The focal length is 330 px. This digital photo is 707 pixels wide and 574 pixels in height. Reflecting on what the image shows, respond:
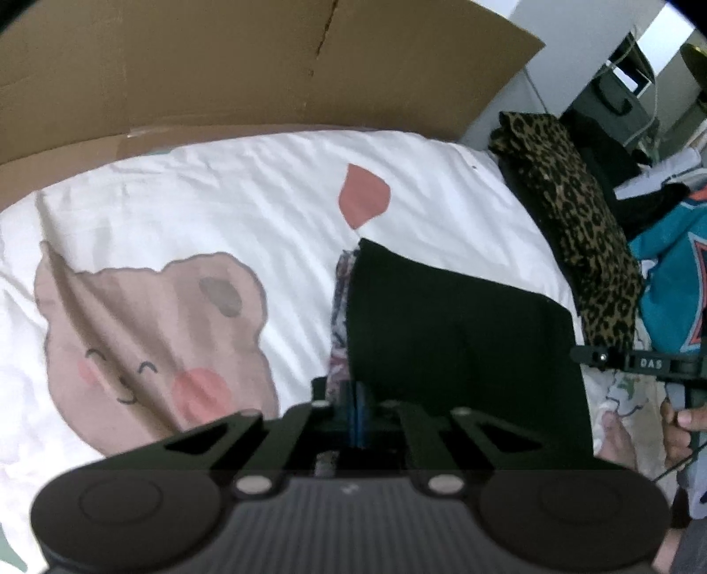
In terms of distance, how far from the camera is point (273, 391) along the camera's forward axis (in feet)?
0.65

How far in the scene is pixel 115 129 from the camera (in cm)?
28.2

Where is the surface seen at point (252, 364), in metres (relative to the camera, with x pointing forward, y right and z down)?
(0.203, -0.065, 0.043)

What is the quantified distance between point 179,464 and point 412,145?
391mm

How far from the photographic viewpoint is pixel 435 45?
10.73 inches

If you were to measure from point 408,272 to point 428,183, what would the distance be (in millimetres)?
149

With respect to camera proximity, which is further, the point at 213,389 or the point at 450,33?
the point at 450,33

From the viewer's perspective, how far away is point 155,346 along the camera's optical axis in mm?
188

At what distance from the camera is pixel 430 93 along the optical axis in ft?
1.13

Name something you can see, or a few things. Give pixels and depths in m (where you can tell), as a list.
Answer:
- teal jersey (676, 282)
- cardboard sheet (220, 66): 0.267 m
- folded black garment (459, 335)
- bear (145, 318): 0.195 m

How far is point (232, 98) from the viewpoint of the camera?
0.31 metres

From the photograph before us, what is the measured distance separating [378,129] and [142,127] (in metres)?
0.31

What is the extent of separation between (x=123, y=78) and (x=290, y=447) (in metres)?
0.41

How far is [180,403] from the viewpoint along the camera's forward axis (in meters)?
0.18

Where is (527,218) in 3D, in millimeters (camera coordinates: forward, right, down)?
(355, 221, -102)

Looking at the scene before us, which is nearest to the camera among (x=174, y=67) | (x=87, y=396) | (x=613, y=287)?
(x=87, y=396)

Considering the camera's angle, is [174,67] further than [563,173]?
No

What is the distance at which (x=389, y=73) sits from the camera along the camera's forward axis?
1.019 ft
